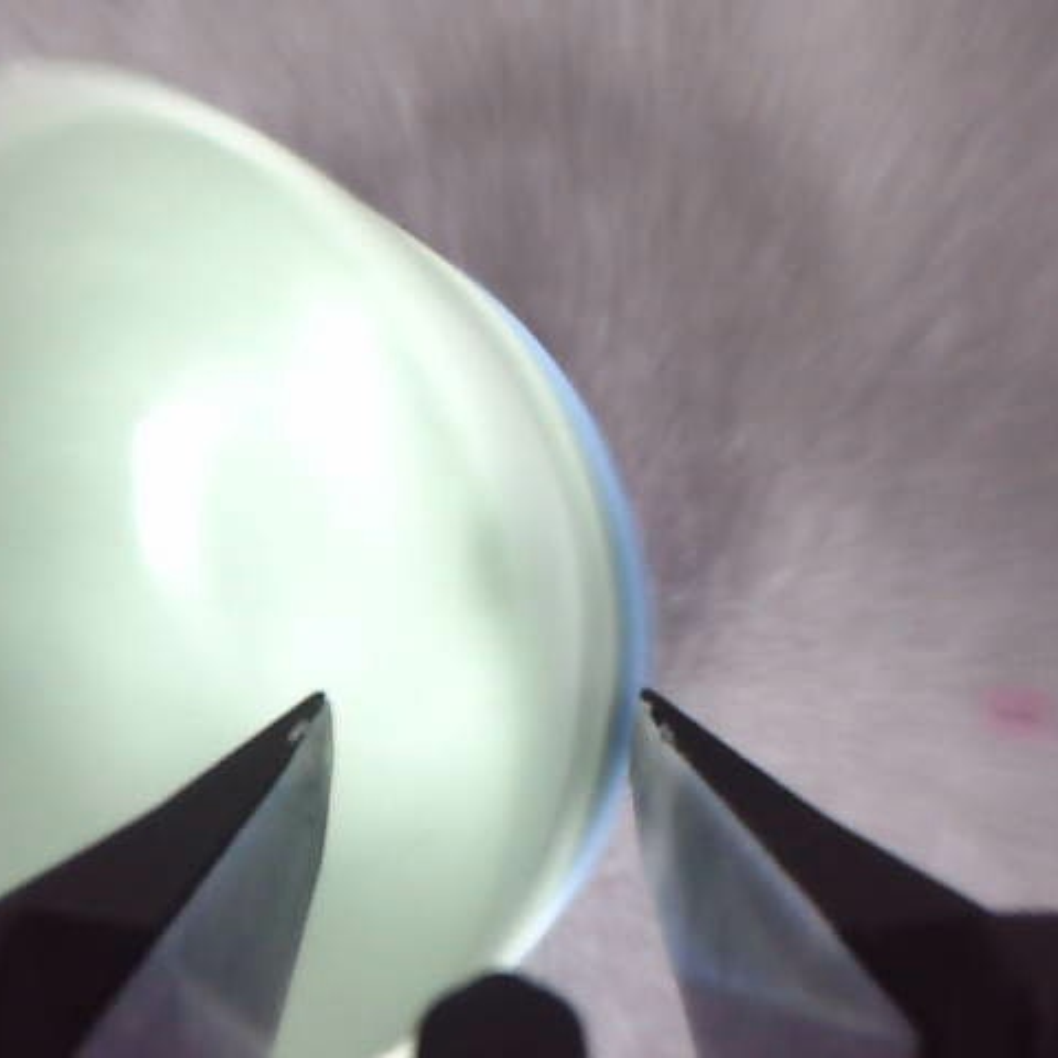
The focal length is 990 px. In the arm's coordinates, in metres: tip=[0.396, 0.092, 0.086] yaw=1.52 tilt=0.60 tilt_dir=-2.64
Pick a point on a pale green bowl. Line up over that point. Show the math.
Pale green bowl: pixel (150, 450)
Where the gripper would land: (565, 703)
Gap right in the image ~ -0.089 m
Gap up in the image ~ 0.050 m
Image right, in the arm's axes = (cos(yaw), sin(yaw)) = (cos(1.52), sin(1.52)) = (0.051, 0.999)
Image up, in the arm's axes = (-sin(yaw), cos(yaw)) = (-0.999, 0.051)
Move = gap right * image right + gap up * image up = -0.089 * (0.051, 0.999) + 0.050 * (-0.999, 0.051) = (-0.054, -0.086) m
New position = tip + move = (0.396, 0.092) + (-0.054, -0.086) = (0.342, 0.006) m
Length of the move = sqrt((-0.054)**2 + (-0.086)**2) = 0.102 m
Lined up already (within 0.02 m)? 0.102 >= 0.02, so no
